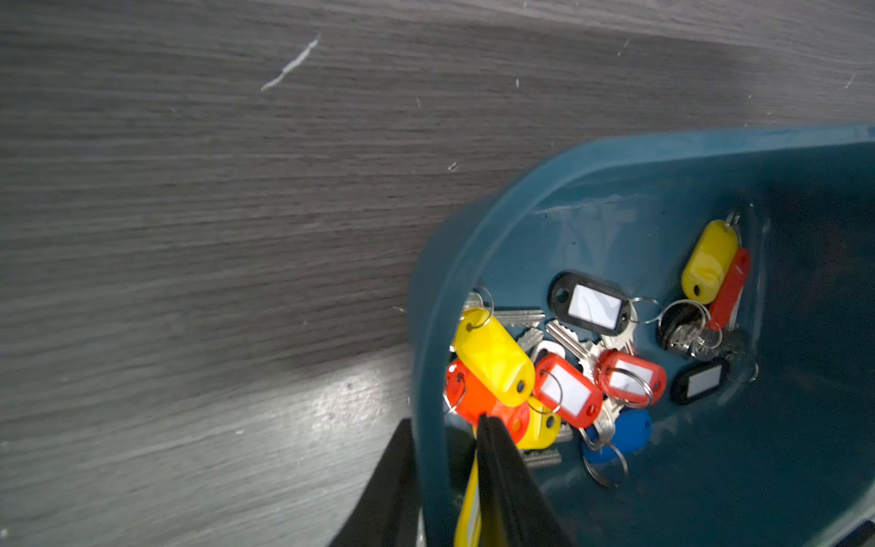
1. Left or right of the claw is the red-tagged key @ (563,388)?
Right.
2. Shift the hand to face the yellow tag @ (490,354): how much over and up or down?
1.8 cm to the right, 1.2 cm up.
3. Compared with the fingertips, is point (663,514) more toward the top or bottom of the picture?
Bottom.
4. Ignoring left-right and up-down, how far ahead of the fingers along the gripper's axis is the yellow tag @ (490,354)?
2.3 cm.
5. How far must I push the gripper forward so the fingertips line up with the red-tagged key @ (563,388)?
3.3 cm.
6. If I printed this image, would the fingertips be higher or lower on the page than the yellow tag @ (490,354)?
Lower.
